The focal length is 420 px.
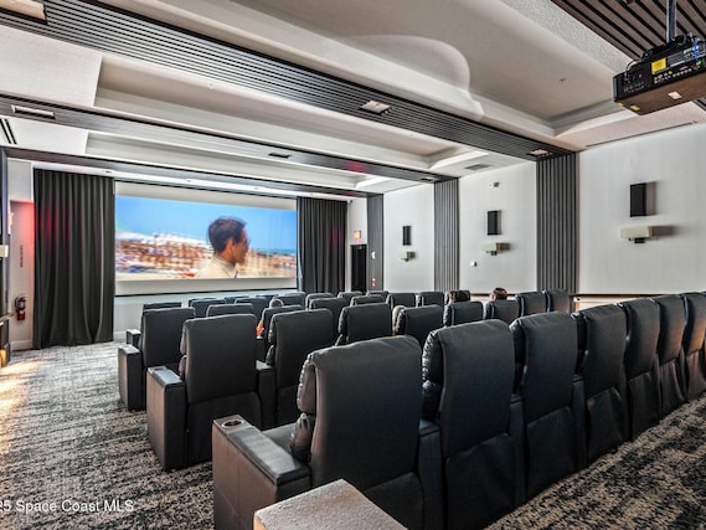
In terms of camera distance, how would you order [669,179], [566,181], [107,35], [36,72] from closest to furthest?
[107,35], [36,72], [669,179], [566,181]

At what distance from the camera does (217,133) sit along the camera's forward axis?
5.78 m

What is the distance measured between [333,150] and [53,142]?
4071 millimetres

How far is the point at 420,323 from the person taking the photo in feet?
11.8

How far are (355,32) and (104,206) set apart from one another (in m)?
6.63

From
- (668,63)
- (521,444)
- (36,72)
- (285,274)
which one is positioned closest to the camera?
(521,444)

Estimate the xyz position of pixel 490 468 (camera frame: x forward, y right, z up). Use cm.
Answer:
(205, 69, -101)

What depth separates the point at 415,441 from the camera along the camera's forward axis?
178 cm

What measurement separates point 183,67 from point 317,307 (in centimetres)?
276

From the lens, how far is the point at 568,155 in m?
7.04

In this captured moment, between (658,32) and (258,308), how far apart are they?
17.0 ft

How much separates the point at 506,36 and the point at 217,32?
2.64 metres

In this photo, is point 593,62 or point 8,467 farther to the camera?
point 593,62

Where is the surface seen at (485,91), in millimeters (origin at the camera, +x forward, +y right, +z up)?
(5194, 1675, 2185)

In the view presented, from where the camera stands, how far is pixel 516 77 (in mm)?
4797

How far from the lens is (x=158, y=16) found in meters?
3.15

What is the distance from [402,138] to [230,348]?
17.7 ft

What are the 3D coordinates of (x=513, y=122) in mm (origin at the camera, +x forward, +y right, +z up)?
(5627, 2190, 1947)

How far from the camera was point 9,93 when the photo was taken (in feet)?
14.3

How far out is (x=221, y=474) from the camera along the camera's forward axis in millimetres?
1880

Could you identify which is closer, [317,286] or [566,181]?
[566,181]

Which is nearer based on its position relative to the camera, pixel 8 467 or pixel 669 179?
pixel 8 467

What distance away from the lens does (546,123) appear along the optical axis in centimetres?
617
